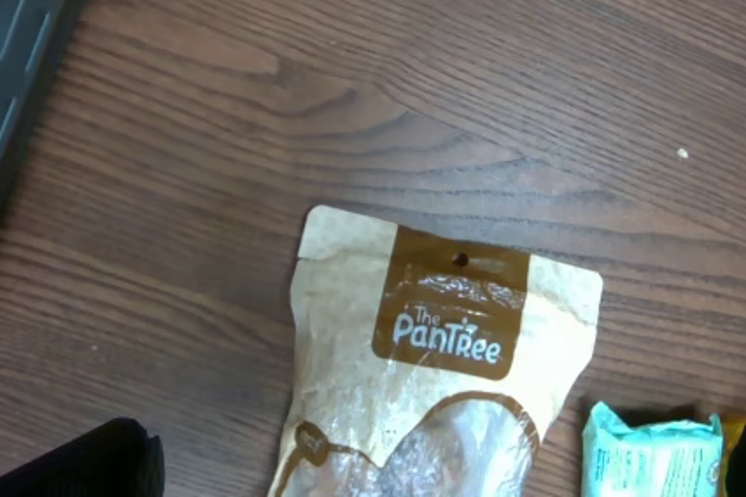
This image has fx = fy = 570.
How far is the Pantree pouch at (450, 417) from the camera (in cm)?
28.7
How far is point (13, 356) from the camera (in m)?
0.27
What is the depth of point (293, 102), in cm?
28.3
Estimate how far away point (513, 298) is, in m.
0.28
